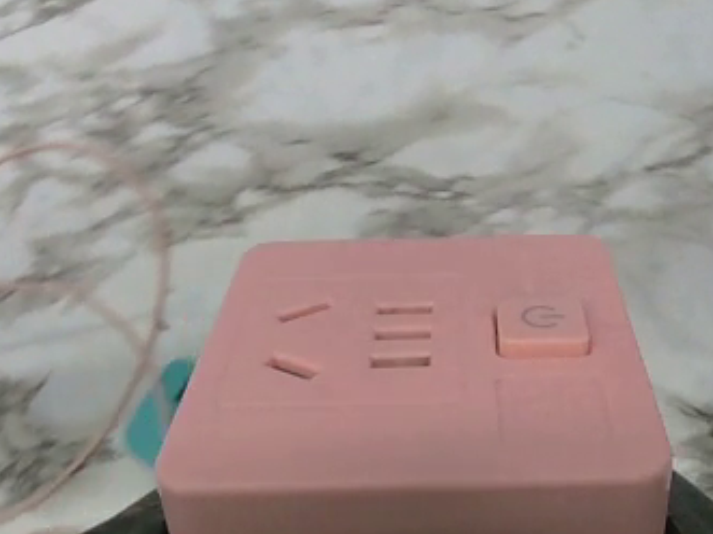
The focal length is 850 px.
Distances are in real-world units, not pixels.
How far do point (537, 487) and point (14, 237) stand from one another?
0.423 meters

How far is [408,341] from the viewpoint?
111 mm

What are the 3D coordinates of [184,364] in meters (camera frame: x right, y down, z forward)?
(-0.075, 0.044, 0.383)

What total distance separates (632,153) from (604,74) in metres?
0.043

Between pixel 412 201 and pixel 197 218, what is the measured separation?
0.357 feet

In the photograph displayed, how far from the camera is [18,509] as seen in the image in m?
0.418

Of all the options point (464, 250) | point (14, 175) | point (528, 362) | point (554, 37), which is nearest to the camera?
point (528, 362)

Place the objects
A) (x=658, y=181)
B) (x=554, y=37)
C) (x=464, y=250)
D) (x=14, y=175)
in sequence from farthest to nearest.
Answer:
1. (x=14, y=175)
2. (x=554, y=37)
3. (x=658, y=181)
4. (x=464, y=250)

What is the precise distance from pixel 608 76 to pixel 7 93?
317 mm

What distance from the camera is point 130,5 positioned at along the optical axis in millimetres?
485

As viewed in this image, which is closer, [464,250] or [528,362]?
[528,362]

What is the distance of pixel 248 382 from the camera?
107 millimetres

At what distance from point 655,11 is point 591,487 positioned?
36.9cm

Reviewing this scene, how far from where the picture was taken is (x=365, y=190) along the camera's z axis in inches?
16.44

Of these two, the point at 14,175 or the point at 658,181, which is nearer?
the point at 658,181

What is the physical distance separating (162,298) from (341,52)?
0.151m

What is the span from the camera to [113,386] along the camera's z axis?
1.389 feet

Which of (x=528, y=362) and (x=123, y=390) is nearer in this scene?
(x=528, y=362)

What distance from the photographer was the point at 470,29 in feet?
1.404

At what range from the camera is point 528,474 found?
0.088 meters

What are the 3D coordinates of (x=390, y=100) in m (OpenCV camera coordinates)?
(0.018, -0.081, 0.428)

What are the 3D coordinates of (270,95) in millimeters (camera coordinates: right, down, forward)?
(-42, -85, 447)

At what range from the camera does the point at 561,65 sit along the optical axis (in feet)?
1.343
